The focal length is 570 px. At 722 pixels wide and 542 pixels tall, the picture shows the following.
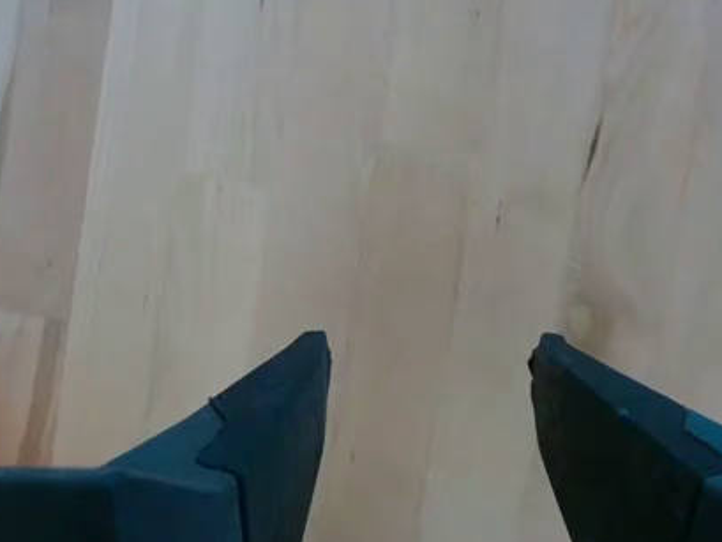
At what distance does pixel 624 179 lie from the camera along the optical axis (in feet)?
0.846

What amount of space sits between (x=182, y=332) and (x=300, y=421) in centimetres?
21.8

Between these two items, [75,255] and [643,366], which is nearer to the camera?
[643,366]

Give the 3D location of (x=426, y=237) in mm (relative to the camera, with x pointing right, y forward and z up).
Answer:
(31, 269, 16)

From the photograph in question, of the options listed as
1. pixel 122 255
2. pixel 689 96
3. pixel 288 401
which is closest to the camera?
pixel 288 401

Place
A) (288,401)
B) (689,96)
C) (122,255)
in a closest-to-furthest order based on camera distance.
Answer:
1. (288,401)
2. (689,96)
3. (122,255)

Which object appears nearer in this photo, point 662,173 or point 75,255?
point 662,173

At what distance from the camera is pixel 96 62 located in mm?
284

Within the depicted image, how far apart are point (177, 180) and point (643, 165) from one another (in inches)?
8.68

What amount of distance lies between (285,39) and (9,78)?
143 mm

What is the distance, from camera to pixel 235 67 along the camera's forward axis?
276 mm

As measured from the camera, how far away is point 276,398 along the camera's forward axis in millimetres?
77

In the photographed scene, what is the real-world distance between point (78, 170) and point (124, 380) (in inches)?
4.24

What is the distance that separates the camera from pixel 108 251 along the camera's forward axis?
28.7 cm

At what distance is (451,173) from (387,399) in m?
0.111

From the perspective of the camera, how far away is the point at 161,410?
287 mm

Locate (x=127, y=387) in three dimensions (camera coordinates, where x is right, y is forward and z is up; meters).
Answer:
(-0.117, 0.289, -0.058)

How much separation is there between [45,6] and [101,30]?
0.033 meters

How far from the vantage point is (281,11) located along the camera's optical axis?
27.3 centimetres

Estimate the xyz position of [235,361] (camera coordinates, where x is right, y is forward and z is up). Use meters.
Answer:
(-0.061, 0.282, -0.044)

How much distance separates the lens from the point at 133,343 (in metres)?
0.287

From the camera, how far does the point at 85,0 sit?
283 mm

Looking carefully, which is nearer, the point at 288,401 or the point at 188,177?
the point at 288,401
